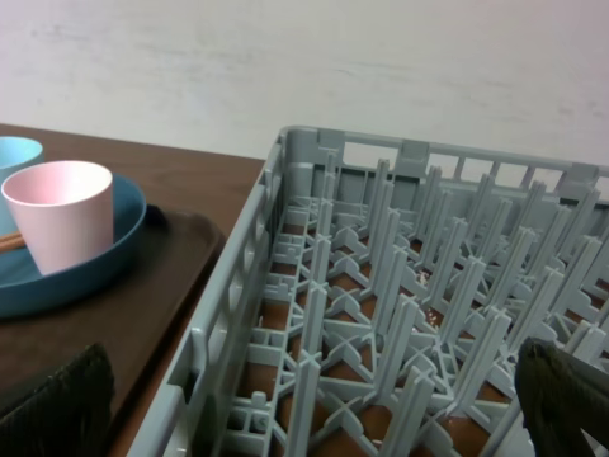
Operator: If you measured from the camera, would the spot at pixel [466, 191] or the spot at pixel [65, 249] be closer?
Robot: The spot at pixel [65, 249].
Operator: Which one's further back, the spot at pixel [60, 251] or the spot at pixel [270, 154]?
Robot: The spot at pixel [270, 154].
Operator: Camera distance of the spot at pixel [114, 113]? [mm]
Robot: 604 mm.
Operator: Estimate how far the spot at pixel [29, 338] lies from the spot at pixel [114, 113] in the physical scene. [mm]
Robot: 404 mm.
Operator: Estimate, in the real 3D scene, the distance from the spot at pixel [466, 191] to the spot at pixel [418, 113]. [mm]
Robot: 173 mm.
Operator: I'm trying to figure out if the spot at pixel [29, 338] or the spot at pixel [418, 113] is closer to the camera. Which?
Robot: The spot at pixel [29, 338].
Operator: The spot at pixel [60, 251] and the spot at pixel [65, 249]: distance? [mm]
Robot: 5 mm.
